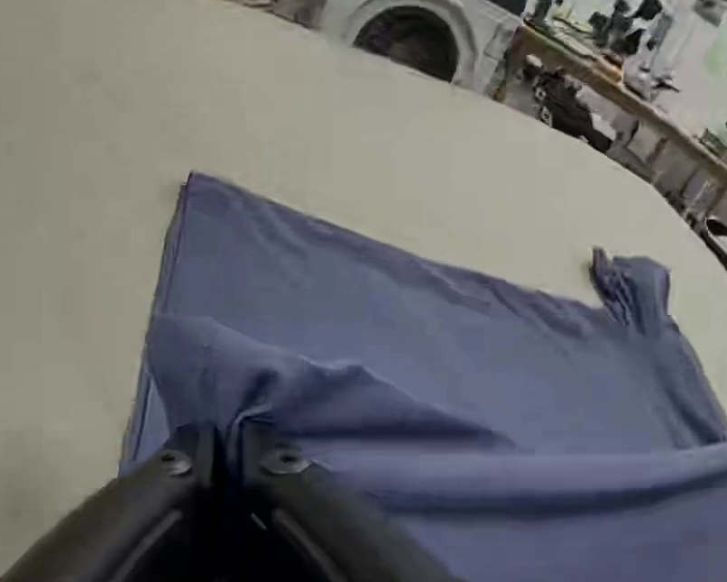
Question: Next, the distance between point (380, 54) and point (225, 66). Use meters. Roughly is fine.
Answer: About 1.06 meters, straight-line.

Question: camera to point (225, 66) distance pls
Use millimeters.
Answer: The depth is 548 millimeters.

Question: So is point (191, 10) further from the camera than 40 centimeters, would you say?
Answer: Yes

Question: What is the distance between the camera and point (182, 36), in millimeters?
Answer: Its depth is about 559 millimeters.

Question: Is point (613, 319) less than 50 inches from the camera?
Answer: Yes

